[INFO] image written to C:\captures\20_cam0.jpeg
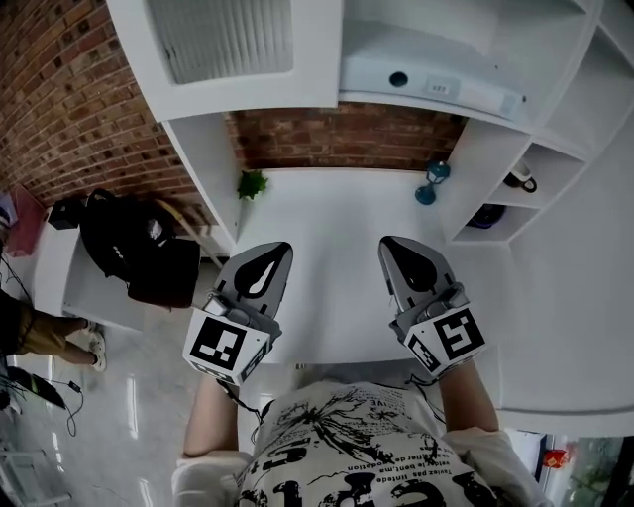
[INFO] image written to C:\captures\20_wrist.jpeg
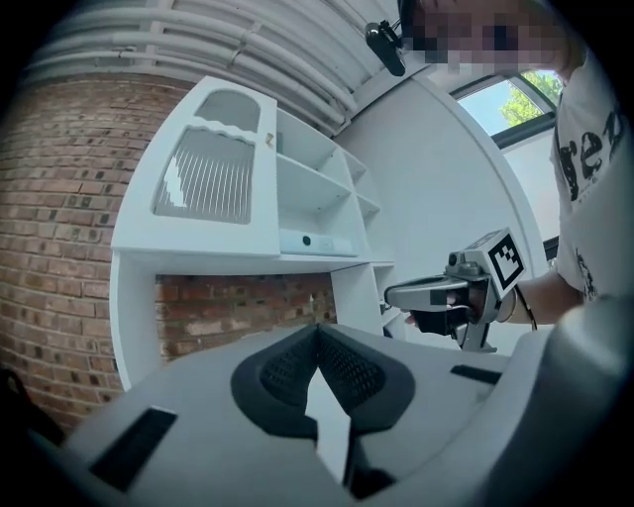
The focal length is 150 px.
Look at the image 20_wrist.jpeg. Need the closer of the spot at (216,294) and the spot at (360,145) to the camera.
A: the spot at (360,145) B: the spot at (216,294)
B: the spot at (216,294)

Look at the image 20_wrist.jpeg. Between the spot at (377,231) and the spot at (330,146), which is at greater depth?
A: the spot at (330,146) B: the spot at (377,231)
B: the spot at (377,231)

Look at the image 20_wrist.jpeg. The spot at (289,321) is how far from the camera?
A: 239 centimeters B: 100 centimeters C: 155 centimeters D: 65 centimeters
D: 65 centimeters

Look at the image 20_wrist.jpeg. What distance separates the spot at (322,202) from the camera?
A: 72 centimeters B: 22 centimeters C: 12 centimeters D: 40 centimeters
A: 72 centimeters

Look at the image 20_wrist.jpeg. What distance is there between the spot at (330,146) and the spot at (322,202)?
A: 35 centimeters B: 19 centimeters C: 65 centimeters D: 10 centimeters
A: 35 centimeters

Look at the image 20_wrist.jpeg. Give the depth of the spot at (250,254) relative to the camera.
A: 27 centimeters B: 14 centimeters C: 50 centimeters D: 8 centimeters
A: 27 centimeters

